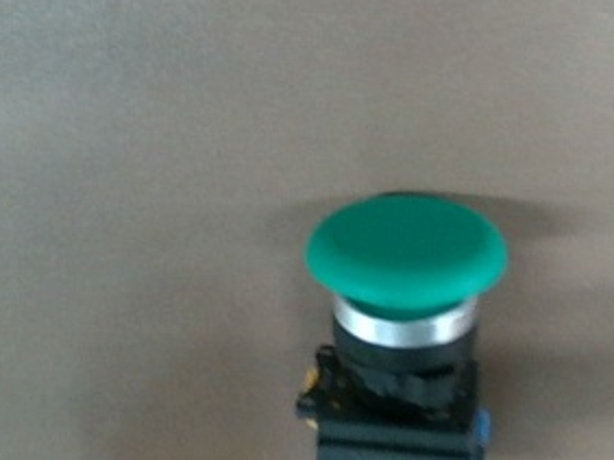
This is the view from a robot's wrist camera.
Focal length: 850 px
Of pixel 31,391 and pixel 490,321, the more remote from the camera is pixel 31,391.
The distance between the lens and the green button at pixel 406,362 is sixteen centimetres.
The segment joining pixel 358,297 and pixel 279,432 has a length of six centimetres.
In this image, the depth of pixel 279,432 is roughly twenty-one centimetres.
